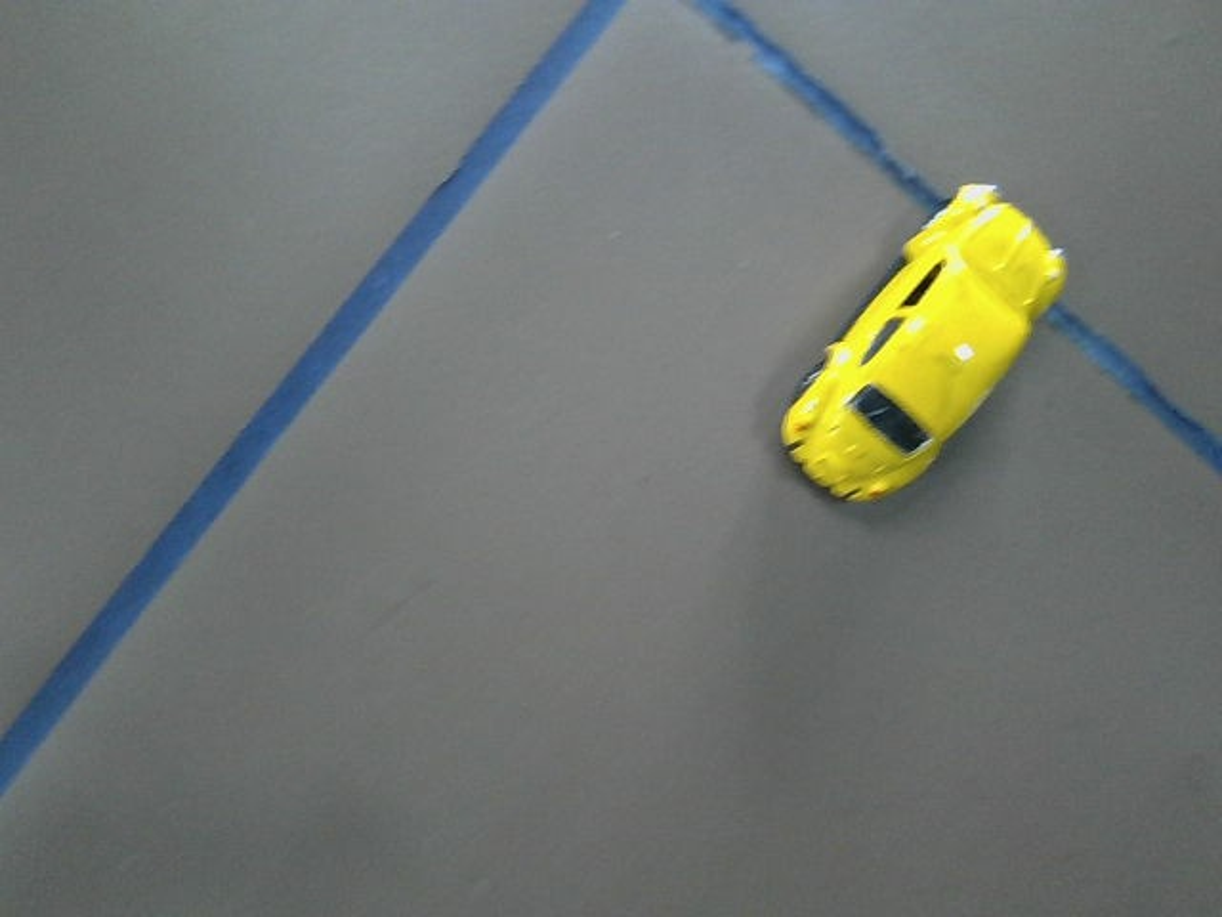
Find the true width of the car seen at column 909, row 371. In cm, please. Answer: About 4.5 centimetres.
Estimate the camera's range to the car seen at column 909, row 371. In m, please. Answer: About 0.262 metres.
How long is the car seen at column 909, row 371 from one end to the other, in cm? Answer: About 10.6 centimetres.
